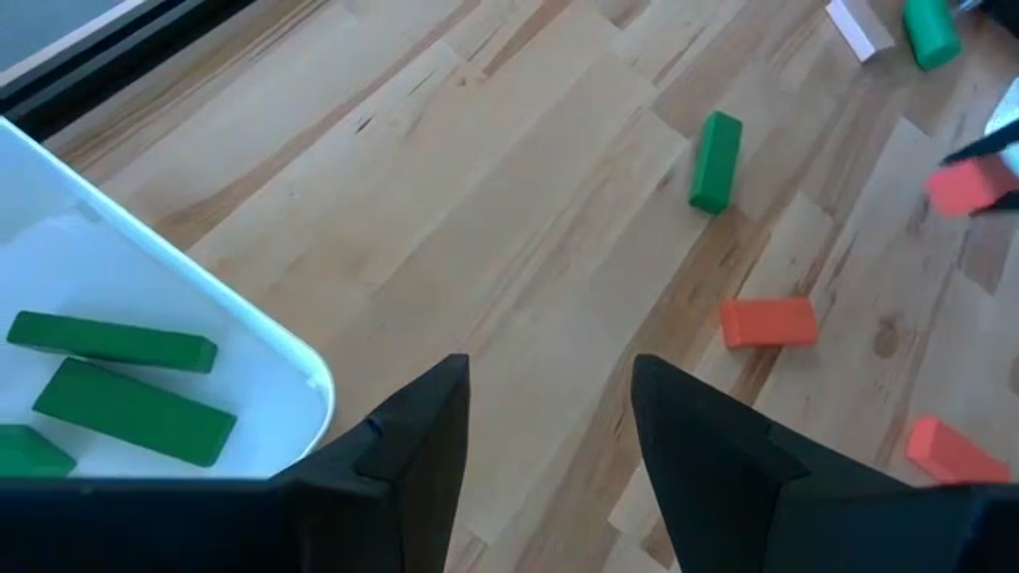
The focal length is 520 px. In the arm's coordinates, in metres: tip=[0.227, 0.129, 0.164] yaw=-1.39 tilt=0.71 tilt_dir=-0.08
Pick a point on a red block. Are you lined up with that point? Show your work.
Red block: pixel (967, 183)
Spot straight below the gripper: (457, 435)
Error right in the picture ≈ 0.306 m
Error up in the picture ≈ 0.152 m
Picture right, in the arm's axes = (cos(yaw), sin(yaw)) = (cos(-1.39), sin(-1.39)) = (0.180, -0.984)
Picture up, in the arm's axes = (-sin(yaw), cos(yaw)) = (0.984, 0.180)
Move = error right × picture right + error up × picture up = 0.306 × (0.180, -0.984) + 0.152 × (0.984, 0.180) = (0.205, -0.274) m
New position = tip + move = (0.227, 0.129) + (0.205, -0.274) = (0.432, -0.145) m
Distance to move = √(0.205² + (-0.274)²) = 0.342 m
Lined up (within 0.02 m)? 0.342 ≥ 0.02, so no
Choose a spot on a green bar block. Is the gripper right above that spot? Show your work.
Green bar block: pixel (66, 335)
Spot straight below the gripper: (457, 435)
Error right in the picture ≈ -0.182 m
Error up in the picture ≈ 0.038 m
Picture right, in the arm's axes = (cos(yaw), sin(yaw)) = (cos(-1.39), sin(-1.39)) = (0.180, -0.984)
Picture up, in the arm's axes = (-sin(yaw), cos(yaw)) = (0.984, 0.180)
Move = error right × picture right + error up × picture up = -0.182 × (0.180, -0.984) + 0.038 × (0.984, 0.180) = (0.005, 0.186) m
New position = tip + move = (0.227, 0.129) + (0.005, 0.186) = (0.232, 0.315) m
Distance to move = √(0.005² + 0.186²) = 0.186 m
Lined up (within 0.02 m)? 0.186 ≥ 0.02, so no
